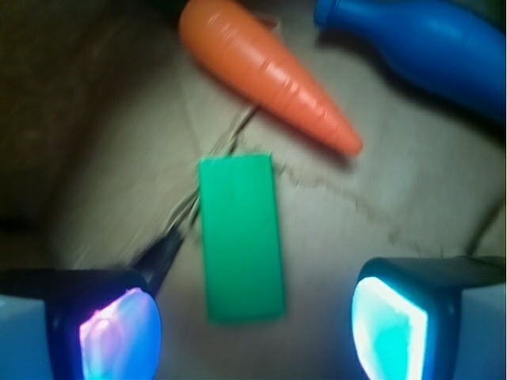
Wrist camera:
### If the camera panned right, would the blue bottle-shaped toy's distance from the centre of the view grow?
no

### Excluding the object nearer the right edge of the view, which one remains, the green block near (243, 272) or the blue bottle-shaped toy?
the green block

